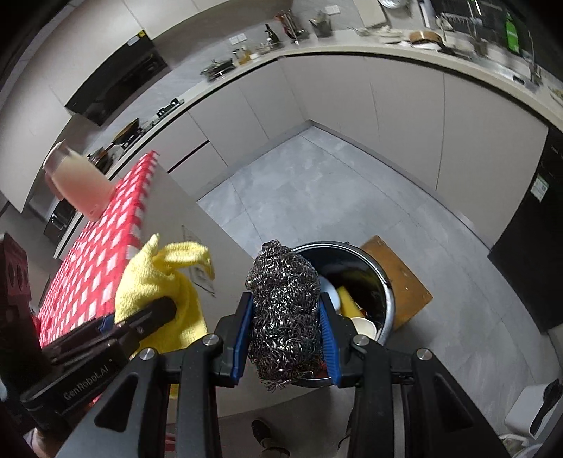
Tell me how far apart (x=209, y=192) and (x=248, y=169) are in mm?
419

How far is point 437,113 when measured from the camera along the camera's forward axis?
23.36 inches

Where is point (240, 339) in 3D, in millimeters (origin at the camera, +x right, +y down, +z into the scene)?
(-17, 38, 78)

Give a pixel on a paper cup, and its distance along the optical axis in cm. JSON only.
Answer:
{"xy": [364, 327], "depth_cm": 37.3}

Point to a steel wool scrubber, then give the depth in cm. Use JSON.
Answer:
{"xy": [285, 310], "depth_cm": 9.5}

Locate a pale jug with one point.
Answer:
(81,186)

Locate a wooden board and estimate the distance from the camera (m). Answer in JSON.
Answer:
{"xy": [401, 278], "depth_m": 0.504}

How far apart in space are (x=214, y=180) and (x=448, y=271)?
1888mm

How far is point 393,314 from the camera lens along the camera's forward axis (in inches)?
10.52

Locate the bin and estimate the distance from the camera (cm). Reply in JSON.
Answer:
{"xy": [387, 302], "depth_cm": 28.0}

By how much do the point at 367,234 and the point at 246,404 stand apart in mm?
1006

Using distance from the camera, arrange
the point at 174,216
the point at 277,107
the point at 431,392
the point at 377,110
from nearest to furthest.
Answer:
the point at 431,392 < the point at 174,216 < the point at 377,110 < the point at 277,107

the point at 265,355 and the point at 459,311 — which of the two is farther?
the point at 459,311

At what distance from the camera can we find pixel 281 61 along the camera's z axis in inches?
50.32

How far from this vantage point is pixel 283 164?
1.685m

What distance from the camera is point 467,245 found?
2.659ft

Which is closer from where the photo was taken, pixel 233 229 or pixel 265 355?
pixel 265 355

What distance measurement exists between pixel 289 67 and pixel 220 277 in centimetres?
164.0

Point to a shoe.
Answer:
(264, 433)

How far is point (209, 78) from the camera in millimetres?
1437

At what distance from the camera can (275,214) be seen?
1423mm

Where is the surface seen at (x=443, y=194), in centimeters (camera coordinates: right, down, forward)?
(84.8, -25.3, 89.2)

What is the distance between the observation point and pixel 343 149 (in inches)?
59.52
